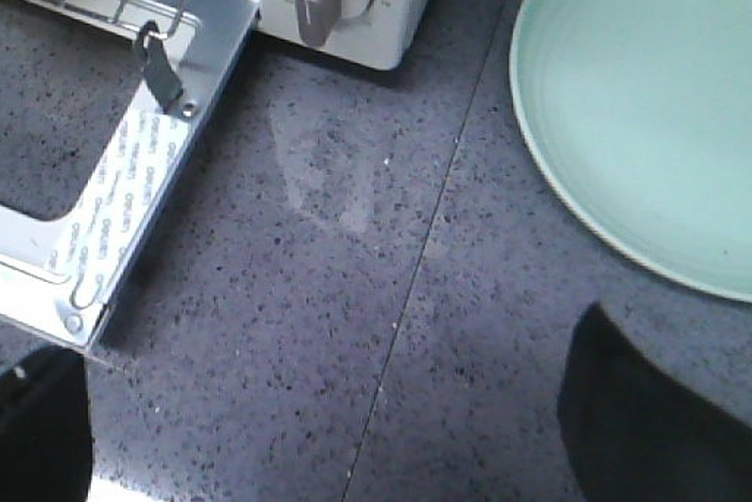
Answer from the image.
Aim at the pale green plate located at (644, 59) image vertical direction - Up
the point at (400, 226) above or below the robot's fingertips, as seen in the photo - Above
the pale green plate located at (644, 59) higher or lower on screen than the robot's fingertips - Higher
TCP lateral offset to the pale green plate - 154 mm to the right
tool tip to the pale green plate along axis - 246 mm
